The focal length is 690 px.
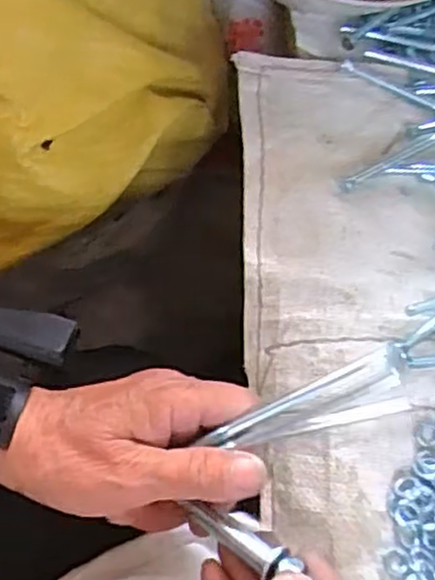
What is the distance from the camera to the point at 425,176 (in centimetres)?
46.9

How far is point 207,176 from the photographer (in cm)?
72.7

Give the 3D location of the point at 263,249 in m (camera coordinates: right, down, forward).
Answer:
(0.026, -0.025, 0.416)

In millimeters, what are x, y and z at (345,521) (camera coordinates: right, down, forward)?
(63, 117, 378)

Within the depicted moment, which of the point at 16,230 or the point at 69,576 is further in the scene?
the point at 16,230

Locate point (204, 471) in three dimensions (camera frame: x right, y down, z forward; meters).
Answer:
(-0.007, 0.078, 0.310)

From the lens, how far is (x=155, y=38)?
512 millimetres

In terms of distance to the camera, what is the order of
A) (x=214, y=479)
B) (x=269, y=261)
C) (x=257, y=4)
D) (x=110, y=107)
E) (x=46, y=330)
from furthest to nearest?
(x=257, y=4)
(x=110, y=107)
(x=269, y=261)
(x=46, y=330)
(x=214, y=479)

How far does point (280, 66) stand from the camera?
488 mm

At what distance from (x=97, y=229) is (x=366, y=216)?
232mm

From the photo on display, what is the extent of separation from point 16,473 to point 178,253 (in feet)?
1.461

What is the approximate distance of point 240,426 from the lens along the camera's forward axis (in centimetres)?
32.8

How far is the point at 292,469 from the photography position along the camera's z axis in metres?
0.390

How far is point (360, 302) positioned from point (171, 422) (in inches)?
5.88

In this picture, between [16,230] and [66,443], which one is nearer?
[66,443]

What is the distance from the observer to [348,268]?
42.5cm

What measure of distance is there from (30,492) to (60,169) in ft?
0.749

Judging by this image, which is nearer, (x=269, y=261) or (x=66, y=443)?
(x=66, y=443)

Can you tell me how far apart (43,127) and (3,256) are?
0.102 m

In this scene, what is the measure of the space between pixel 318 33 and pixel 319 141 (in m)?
0.113

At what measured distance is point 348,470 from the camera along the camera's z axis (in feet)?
1.266

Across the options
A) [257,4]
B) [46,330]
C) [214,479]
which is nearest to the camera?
[214,479]

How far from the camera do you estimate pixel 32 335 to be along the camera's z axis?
357mm
